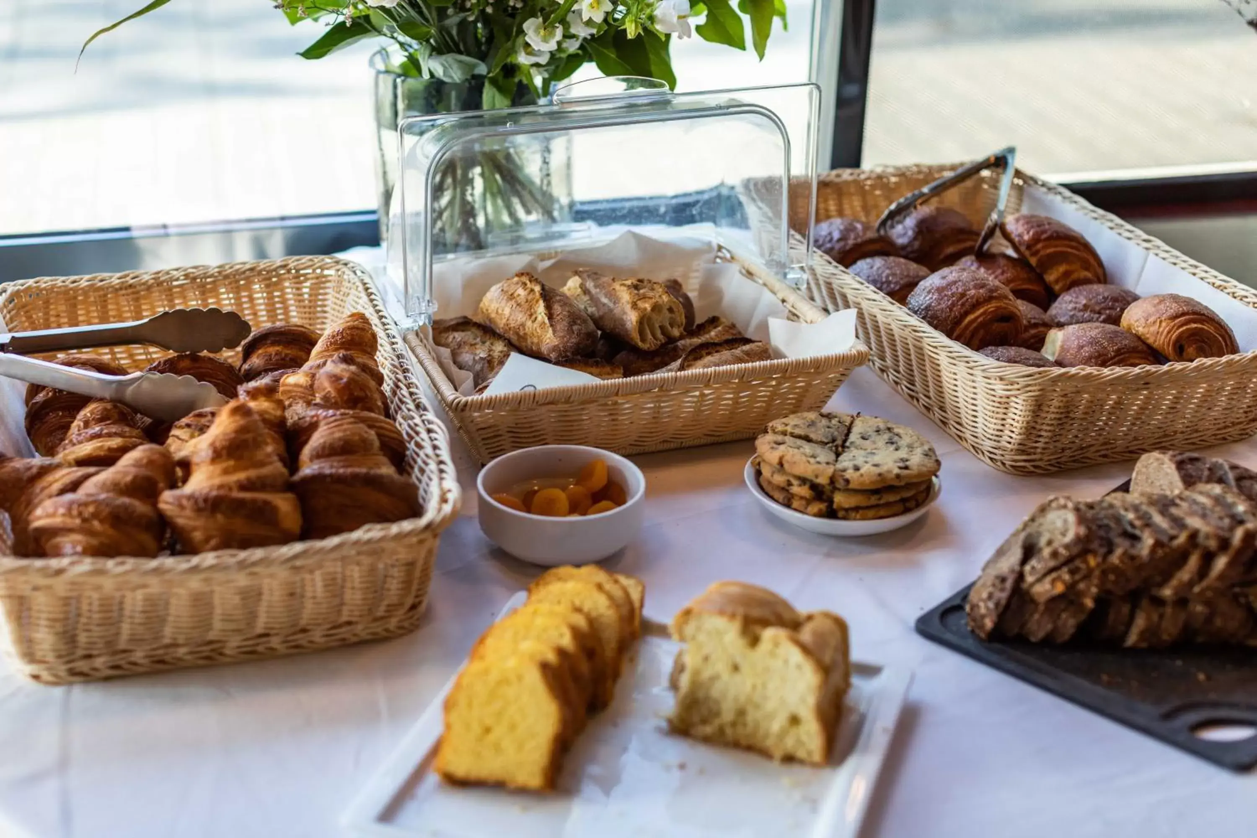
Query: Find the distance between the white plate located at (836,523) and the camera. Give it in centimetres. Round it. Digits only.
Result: 123
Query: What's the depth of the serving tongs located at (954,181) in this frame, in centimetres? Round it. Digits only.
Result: 171
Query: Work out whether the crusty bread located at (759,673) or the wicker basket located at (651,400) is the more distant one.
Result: wicker basket
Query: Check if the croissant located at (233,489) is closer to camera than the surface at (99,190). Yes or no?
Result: Yes
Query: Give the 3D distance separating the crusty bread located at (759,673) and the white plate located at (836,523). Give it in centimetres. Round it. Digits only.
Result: 22
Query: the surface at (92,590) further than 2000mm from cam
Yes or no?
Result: No
